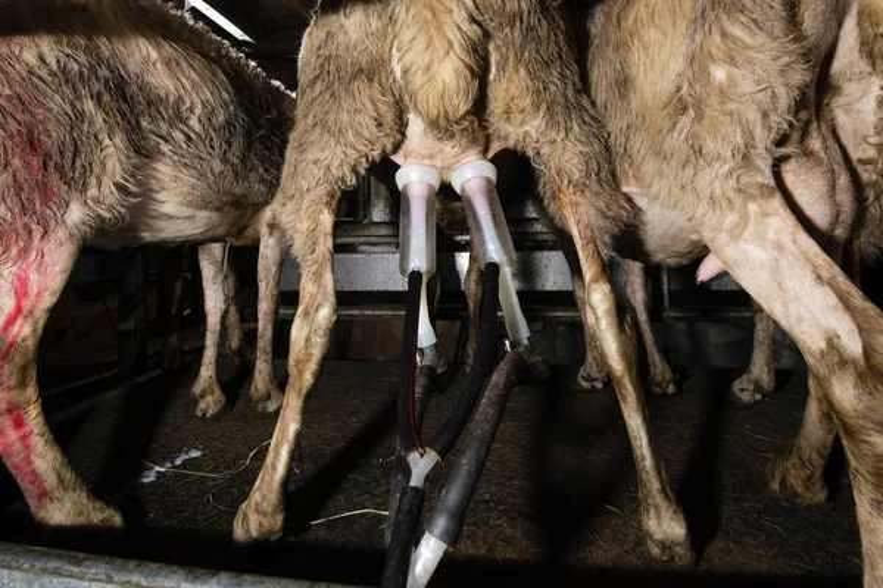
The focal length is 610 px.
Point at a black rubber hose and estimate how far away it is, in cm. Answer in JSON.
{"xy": [477, 363], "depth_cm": 67.2}
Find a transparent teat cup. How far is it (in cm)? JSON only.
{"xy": [417, 219], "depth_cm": 81.8}
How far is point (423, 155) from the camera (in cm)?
86.5
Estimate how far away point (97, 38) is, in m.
0.979
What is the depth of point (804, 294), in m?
0.705
